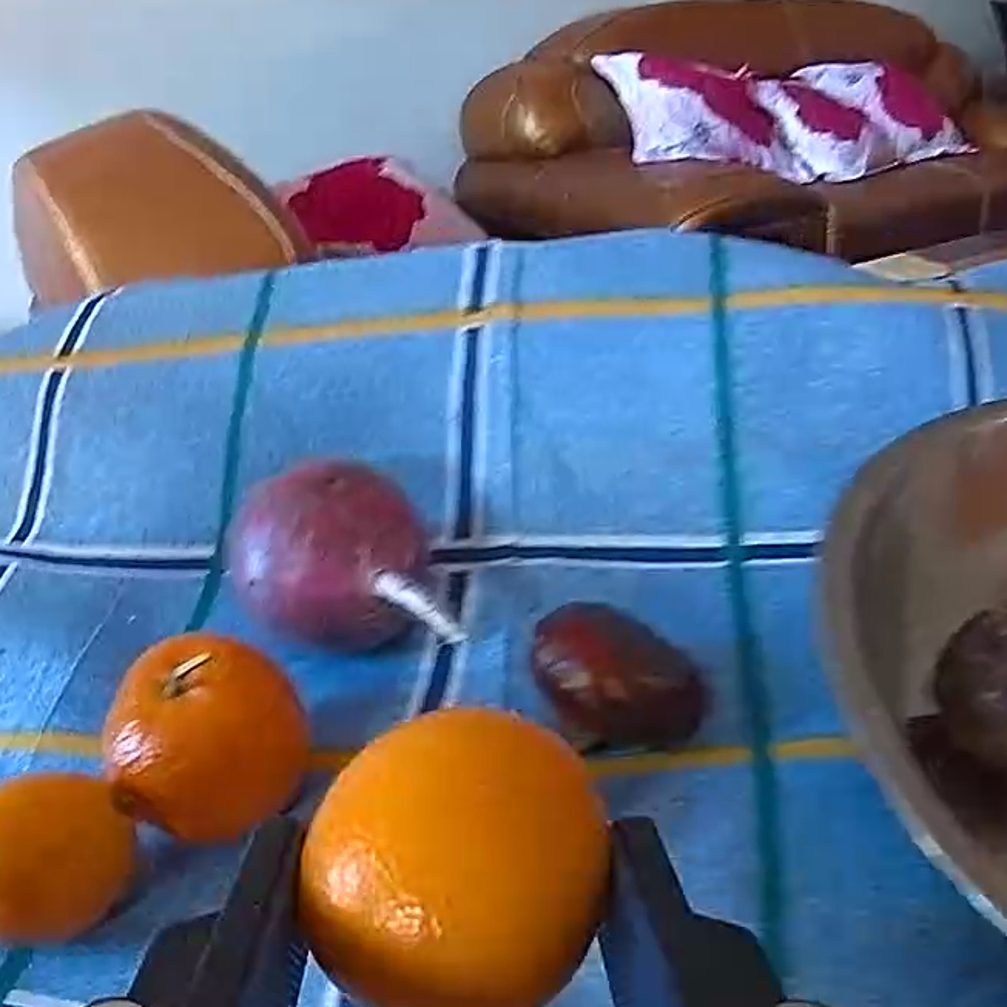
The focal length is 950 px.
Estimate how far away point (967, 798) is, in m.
0.177
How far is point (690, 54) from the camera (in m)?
2.318
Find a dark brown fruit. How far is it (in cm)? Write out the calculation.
Position in the image: (620, 690)
Endpoints: (534, 675), (700, 675)
Size in pixels = 700 − 534 = 166 px
Actual size ≈ 3.6 cm
Depth = focal length × actual size ÷ size in pixels = 950 × 3.6 ÷ 166 = 20.6 cm
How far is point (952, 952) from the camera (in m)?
0.152
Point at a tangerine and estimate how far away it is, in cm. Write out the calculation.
Position in the image: (457, 848)
Endpoints: (314, 819), (597, 920)
Size in pixels = √((597 − 314)² + (920 − 819)²) = 300 px
Actual size ≈ 3.4 cm
Depth = focal length × actual size ÷ size in pixels = 950 × 3.4 ÷ 300 = 10.8 cm
